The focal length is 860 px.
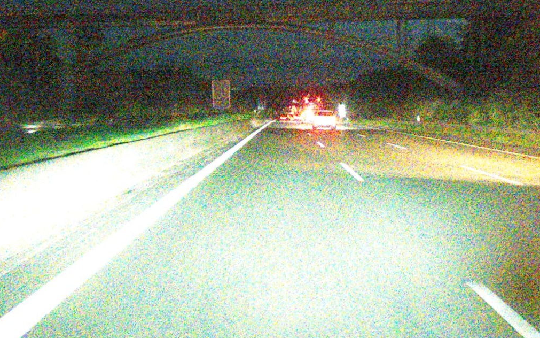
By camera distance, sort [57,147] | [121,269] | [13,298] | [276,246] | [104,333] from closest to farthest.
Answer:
[104,333], [13,298], [121,269], [276,246], [57,147]

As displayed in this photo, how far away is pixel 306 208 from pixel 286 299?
6.56 metres

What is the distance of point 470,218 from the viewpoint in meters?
12.4

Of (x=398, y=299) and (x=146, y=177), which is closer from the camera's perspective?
(x=398, y=299)

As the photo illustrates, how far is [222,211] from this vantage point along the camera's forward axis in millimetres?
13052

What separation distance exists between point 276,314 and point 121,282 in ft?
5.94

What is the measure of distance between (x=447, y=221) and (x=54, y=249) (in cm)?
549

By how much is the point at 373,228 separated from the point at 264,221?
1505mm

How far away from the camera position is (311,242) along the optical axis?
10149 mm

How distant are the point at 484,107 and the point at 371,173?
43.1m

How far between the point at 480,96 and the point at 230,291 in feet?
209

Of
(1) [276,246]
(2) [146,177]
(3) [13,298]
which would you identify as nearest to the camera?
(3) [13,298]

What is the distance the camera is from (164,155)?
22.4 meters

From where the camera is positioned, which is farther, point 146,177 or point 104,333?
point 146,177

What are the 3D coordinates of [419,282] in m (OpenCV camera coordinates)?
(1.32, 0.96, 7.69)

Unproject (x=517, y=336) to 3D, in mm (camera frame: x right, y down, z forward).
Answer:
(1704, 1091, 5950)

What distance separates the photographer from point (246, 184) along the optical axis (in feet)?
58.4

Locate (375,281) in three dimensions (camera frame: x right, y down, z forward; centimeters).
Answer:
(95, 96, 785)

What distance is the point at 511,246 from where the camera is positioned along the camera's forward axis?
984 centimetres

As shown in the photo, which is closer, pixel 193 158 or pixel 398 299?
pixel 398 299

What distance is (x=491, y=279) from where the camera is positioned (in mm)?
7926

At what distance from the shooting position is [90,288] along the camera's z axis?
7478mm

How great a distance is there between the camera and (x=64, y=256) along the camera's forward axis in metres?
9.07
